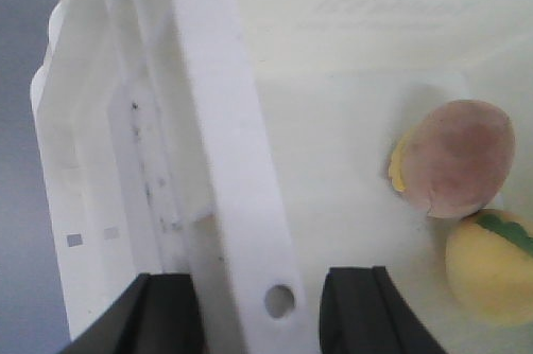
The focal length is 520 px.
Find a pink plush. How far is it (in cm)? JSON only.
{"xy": [460, 154], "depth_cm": 33.3}
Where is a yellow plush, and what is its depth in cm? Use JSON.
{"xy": [502, 270], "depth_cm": 33.8}
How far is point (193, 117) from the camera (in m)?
0.099
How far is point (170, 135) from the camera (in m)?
0.112
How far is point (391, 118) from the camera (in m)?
0.414
